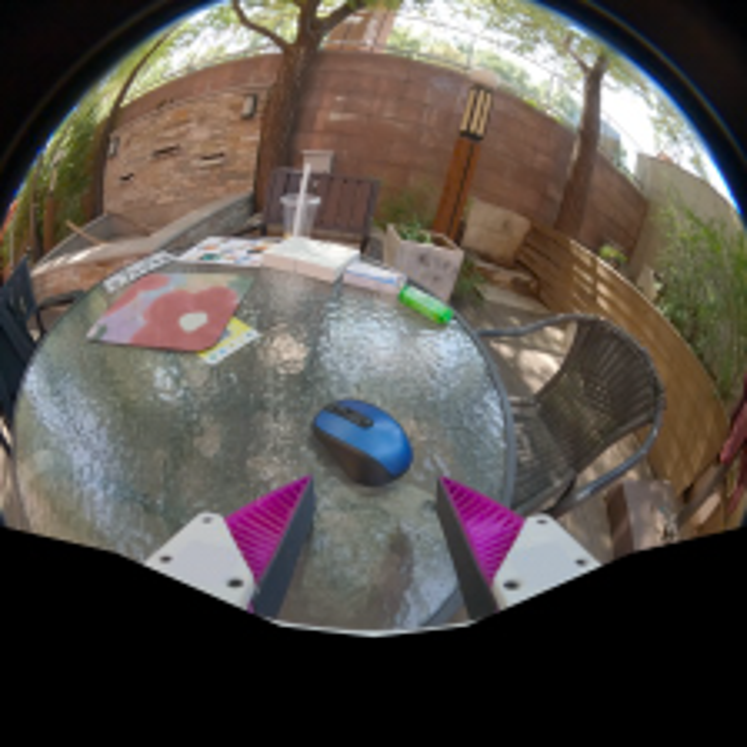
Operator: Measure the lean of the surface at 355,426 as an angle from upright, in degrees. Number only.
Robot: 75
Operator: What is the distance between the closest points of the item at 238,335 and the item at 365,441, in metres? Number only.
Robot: 0.142
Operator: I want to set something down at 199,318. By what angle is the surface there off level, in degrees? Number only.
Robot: 0
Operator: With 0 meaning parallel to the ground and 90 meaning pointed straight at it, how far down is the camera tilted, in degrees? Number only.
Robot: 41
